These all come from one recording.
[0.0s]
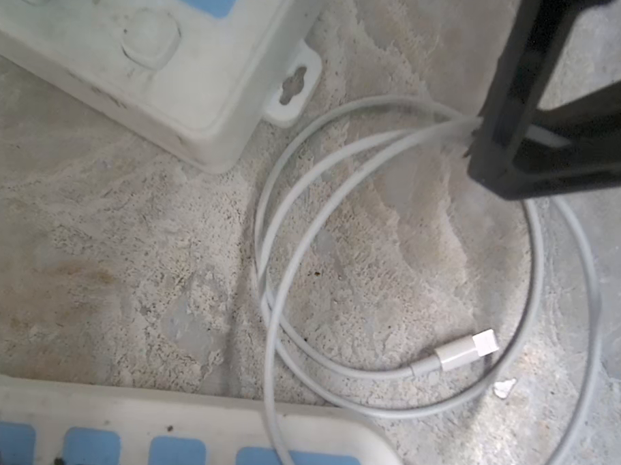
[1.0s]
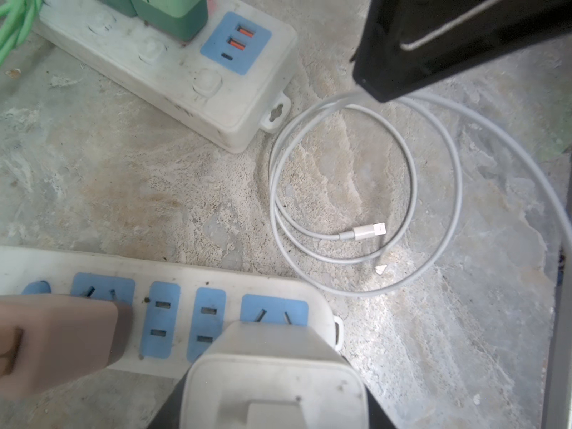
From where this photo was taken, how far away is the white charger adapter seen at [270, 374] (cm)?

Roughly 6.1 cm.

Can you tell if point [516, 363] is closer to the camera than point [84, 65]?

yes

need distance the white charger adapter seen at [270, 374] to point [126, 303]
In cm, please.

That's roughly 11.0 cm.

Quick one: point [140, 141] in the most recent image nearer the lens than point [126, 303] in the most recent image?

no

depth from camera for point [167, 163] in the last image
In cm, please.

The depth is 15.9 cm.

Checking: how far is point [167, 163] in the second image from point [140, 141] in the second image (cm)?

That's roughly 2.6 cm.

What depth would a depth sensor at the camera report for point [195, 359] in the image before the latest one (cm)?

That's 14.6 cm.

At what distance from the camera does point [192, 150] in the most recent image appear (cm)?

Point [192, 150] in the most recent image sits about 16.2 cm away.

